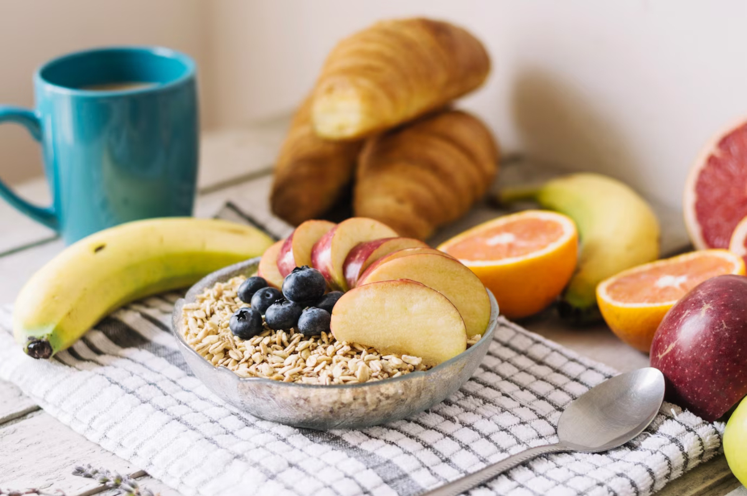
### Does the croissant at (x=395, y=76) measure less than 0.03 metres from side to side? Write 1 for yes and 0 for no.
0

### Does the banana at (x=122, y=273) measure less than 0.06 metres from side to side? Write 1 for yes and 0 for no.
1

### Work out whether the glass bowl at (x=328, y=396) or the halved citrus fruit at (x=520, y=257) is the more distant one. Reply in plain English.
From the camera's viewpoint, the farther of the glass bowl at (x=328, y=396) and the halved citrus fruit at (x=520, y=257) is the halved citrus fruit.

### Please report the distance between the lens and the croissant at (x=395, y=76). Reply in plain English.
From the look of it, the croissant at (x=395, y=76) is 0.758 metres from the camera.

